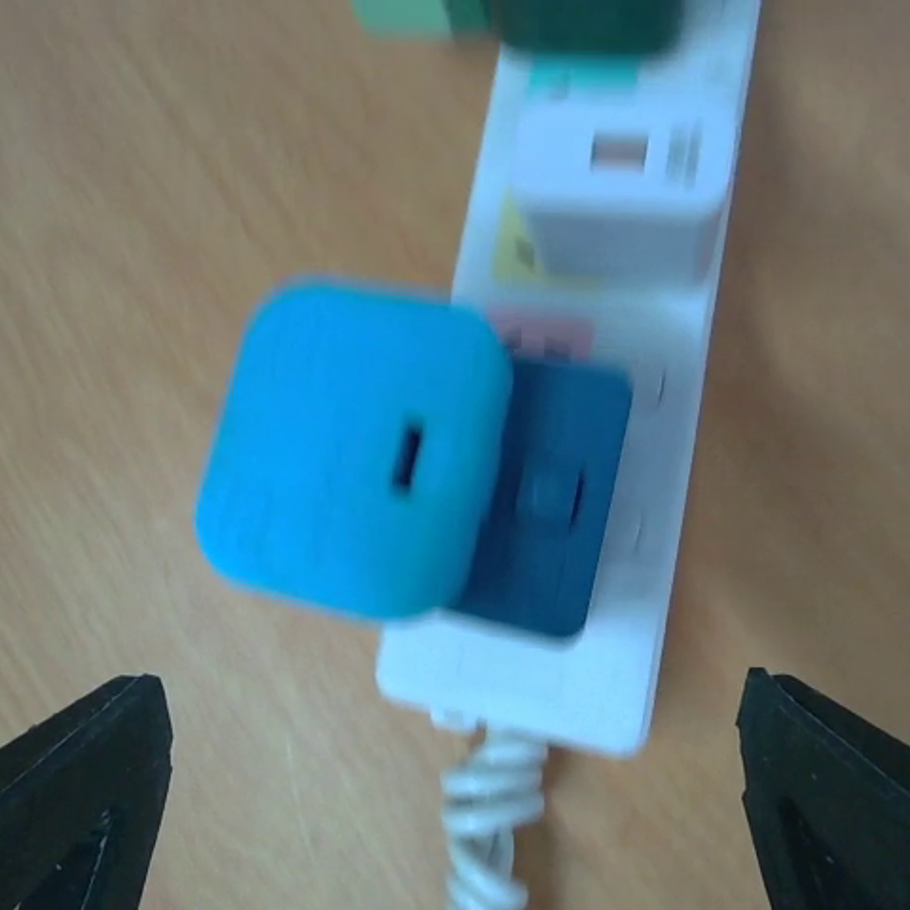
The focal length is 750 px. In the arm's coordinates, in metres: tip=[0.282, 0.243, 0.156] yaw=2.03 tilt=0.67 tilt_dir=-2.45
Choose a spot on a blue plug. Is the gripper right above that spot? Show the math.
Blue plug: at (357, 448)
Spot straight below the gripper: (527, 651)
Error right in the picture ≈ -0.027 m
Error up in the picture ≈ 0.043 m
Picture right, in the arm's axes = (cos(yaw), sin(yaw)) = (cos(2.03), sin(2.03)) = (-0.443, 0.896)
Picture up, in the arm's axes = (-sin(yaw), cos(yaw)) = (-0.896, -0.443)
Move = error right * picture right + error up * picture up = -0.027 * (-0.443, 0.896) + 0.043 * (-0.896, -0.443) = (-0.027, -0.043) m
Goal = tip + move = (0.282, 0.243) + (-0.027, -0.043) = (0.255, 0.200) m
Distance to move = sqrt((-0.027)^2 + (-0.043)^2) = 0.051 m
Lined up (within 0.02 m)? 0.051 >= 0.02, so no
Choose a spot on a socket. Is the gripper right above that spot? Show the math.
Socket: at (668, 408)
Spot straight below the gripper: (527, 651)
Error right in the picture ≈ 0.040 m
Error up in the picture ≈ 0.067 m
Picture right, in the arm's axes = (cos(yaw), sin(yaw)) = (cos(2.03), sin(2.03)) = (-0.443, 0.896)
Picture up, in the arm's axes = (-sin(yaw), cos(yaw)) = (-0.896, -0.443)
Move = error right * picture right + error up * picture up = 0.040 * (-0.443, 0.896) + 0.067 * (-0.896, -0.443) = (-0.078, 0.006) m
Goal = tip + move = (0.282, 0.243) + (-0.078, 0.006) = (0.204, 0.249) m
Distance to move = sqrt((-0.078)^2 + 0.006^2) = 0.078 m
Lined up (within 0.02 m)? 0.078 >= 0.02, so no
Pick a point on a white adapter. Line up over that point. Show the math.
White adapter: at (615, 179)
Spot straight below the gripper: (527, 651)
Error right in the picture ≈ 0.026 m
Error up in the picture ≈ 0.109 m
Picture right, in the arm's axes = (cos(yaw), sin(yaw)) = (cos(2.03), sin(2.03)) = (-0.443, 0.896)
Picture up, in the arm's axes = (-sin(yaw), cos(yaw)) = (-0.896, -0.443)
Move = error right * picture right + error up * picture up = 0.026 * (-0.443, 0.896) + 0.109 * (-0.896, -0.443) = (-0.109, -0.025) m
Goal = tip + move = (0.282, 0.243) + (-0.109, -0.025) = (0.173, 0.218) m
Distance to move = sqrt((-0.109)^2 + (-0.025)^2) = 0.112 m
Already lined up (within 0.02 m)? 0.112 >= 0.02, so no
